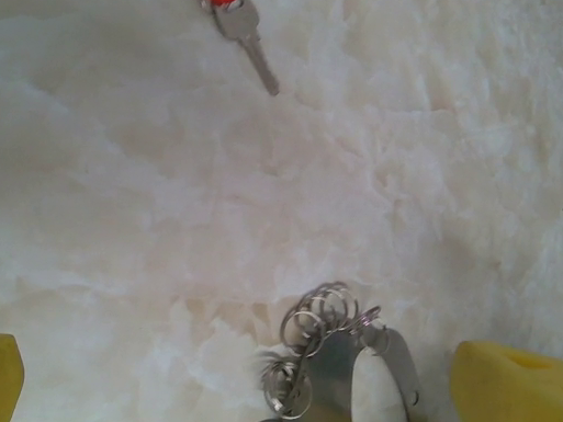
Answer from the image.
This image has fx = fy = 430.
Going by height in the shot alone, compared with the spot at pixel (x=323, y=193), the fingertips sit lower.
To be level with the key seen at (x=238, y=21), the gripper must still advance 6.2 inches.
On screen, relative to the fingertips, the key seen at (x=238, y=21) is higher.
